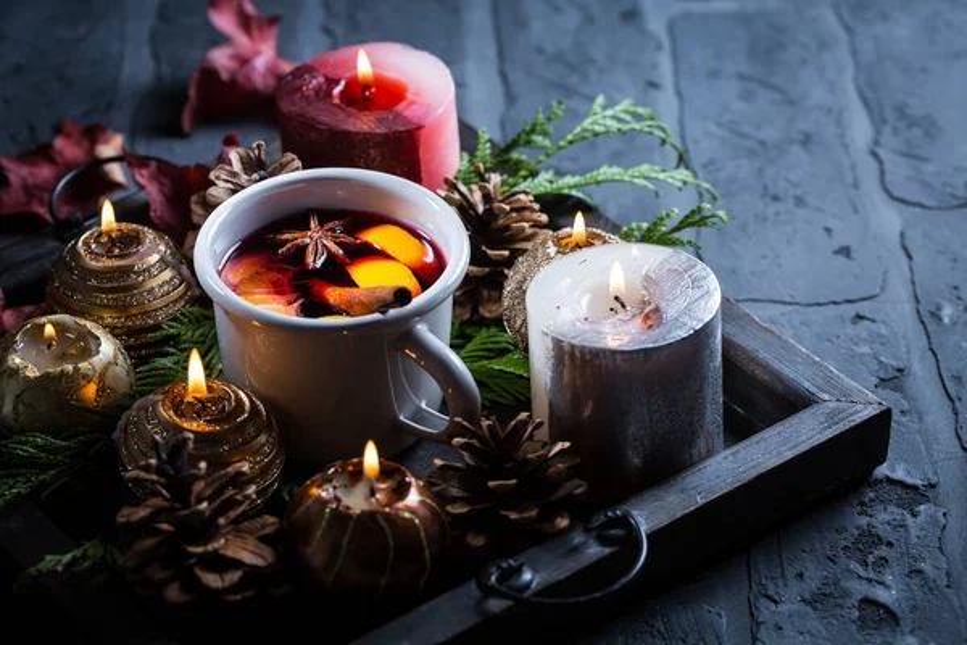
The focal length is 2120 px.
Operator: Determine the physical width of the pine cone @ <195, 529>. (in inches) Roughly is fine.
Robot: 2 inches, roughly.
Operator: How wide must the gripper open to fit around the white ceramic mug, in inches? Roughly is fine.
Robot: I'd say 3 inches.
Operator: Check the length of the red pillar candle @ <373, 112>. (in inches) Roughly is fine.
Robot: Roughly 3 inches.
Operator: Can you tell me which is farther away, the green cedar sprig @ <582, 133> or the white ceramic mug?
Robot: The green cedar sprig is the farther one.
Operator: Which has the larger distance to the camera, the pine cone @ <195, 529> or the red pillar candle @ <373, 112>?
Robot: I'd go with the red pillar candle.
